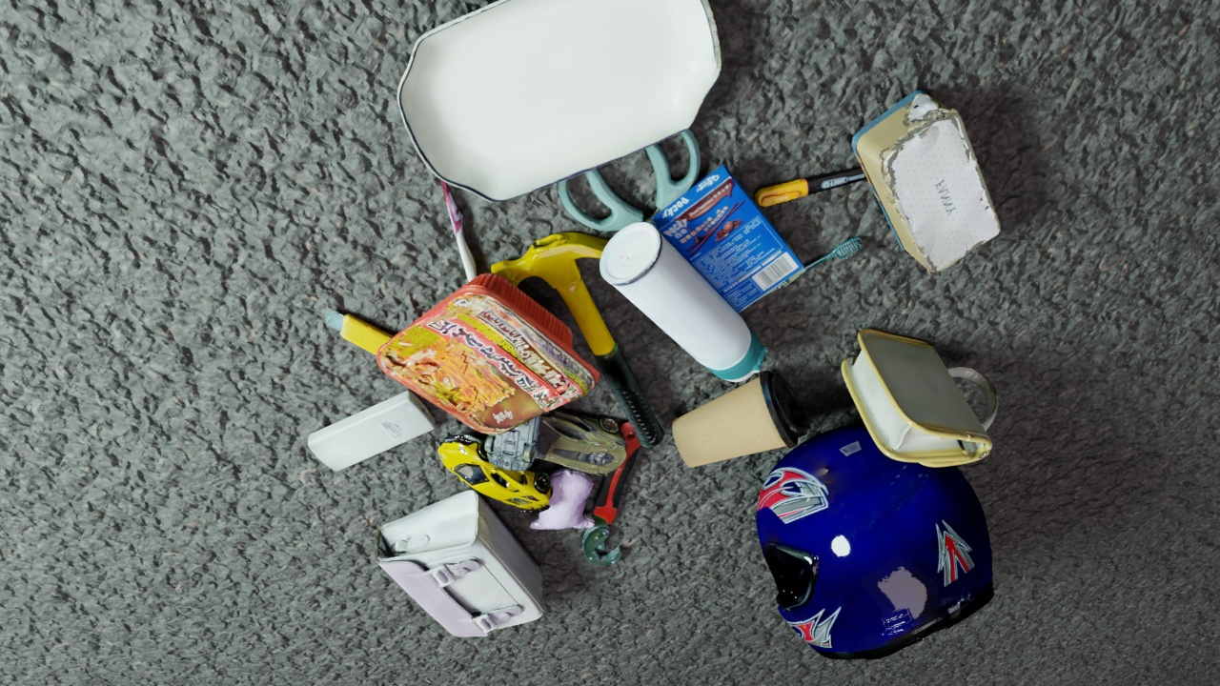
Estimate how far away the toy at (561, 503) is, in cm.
108.6
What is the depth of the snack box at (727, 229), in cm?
86.0
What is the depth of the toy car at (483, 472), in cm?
101.7
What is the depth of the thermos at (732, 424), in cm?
100.7
